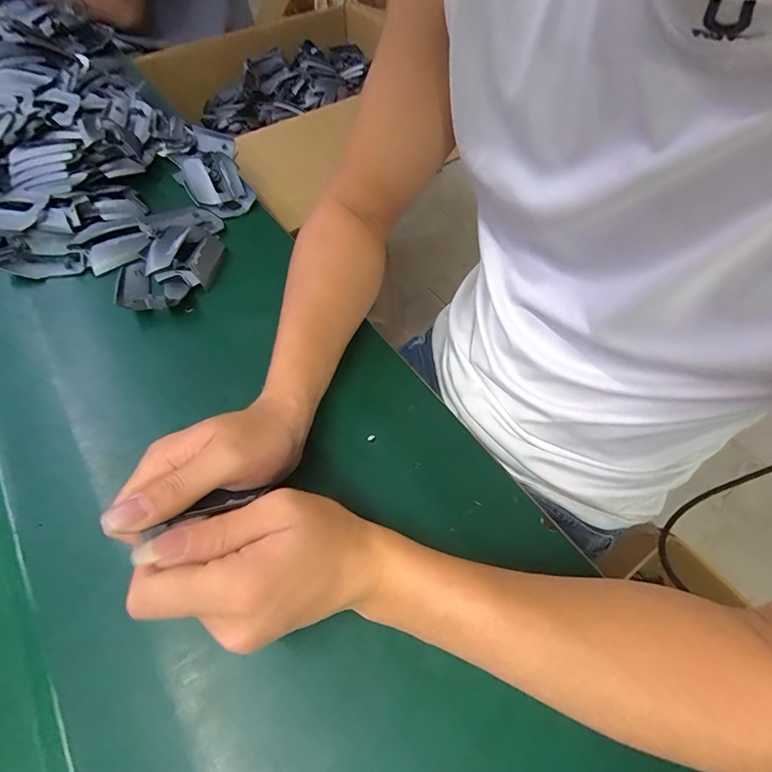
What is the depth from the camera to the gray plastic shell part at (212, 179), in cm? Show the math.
Edge pixels: (184, 179), (242, 179)
Real span parallel to the image plane ≈ 6.7 cm
Span in pixels = 242 − 184 = 58 px
Focal length ≈ 410 px
Distance from the camera = focal length × real span ÷ span in pixels = 410 × 6.7 ÷ 58 = 47.4 cm
